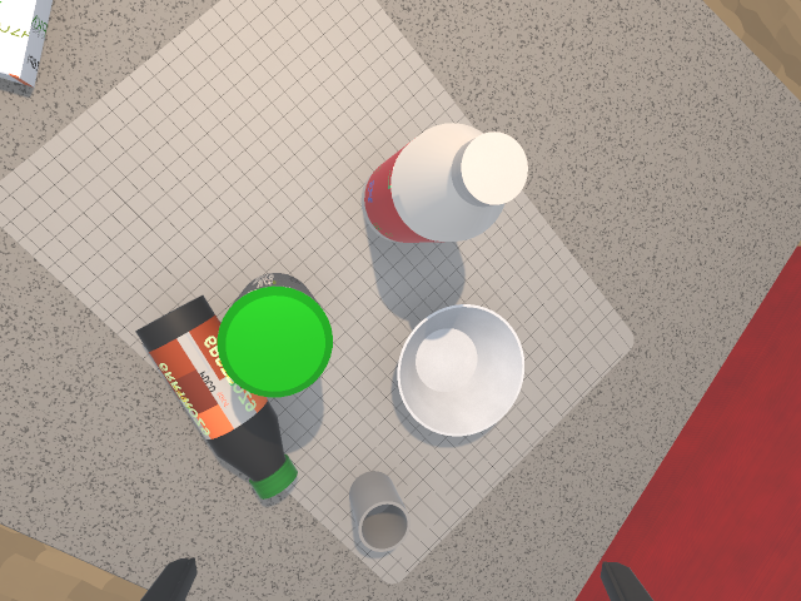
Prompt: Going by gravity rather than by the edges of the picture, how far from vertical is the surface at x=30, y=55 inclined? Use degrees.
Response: 1

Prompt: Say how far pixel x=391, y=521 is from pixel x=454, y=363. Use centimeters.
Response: 12.4

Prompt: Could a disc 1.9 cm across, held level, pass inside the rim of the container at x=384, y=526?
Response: Yes

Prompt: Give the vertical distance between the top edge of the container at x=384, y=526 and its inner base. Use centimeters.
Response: 4.6

